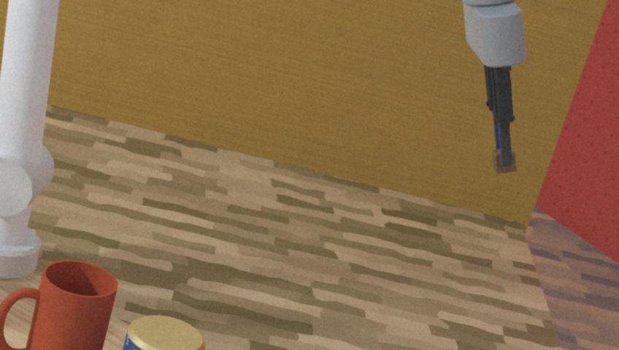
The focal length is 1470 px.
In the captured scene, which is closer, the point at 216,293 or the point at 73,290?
the point at 73,290

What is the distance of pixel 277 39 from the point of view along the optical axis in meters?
2.073

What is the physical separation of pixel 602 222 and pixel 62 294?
310.6cm

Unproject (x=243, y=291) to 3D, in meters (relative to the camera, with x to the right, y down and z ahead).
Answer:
(-0.078, 0.137, 1.729)

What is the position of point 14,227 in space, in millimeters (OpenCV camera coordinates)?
(-319, 57, 1594)

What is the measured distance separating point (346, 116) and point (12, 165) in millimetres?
676

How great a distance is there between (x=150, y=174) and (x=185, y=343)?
2.129ft

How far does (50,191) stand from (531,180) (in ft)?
2.355

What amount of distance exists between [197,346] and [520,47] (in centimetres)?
41.5

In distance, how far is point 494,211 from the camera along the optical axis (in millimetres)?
2170

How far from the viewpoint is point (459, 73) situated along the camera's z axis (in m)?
2.090

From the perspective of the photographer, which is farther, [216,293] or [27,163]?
[216,293]

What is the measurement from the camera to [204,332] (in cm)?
161.3

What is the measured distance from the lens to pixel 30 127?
155.3 cm

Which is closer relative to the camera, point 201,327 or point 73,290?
point 73,290

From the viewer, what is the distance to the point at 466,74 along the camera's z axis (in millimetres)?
2091

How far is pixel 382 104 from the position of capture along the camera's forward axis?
2108mm

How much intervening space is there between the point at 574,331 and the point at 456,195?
1.675 meters

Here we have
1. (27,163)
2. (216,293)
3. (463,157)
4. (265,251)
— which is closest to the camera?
(27,163)

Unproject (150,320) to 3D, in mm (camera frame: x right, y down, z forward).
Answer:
(-148, 136, 1373)

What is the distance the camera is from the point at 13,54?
1522 mm

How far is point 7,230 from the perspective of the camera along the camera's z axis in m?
1.593

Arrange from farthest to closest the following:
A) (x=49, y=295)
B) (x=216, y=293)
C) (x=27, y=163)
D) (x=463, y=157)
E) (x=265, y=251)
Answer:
1. (x=463, y=157)
2. (x=265, y=251)
3. (x=216, y=293)
4. (x=27, y=163)
5. (x=49, y=295)
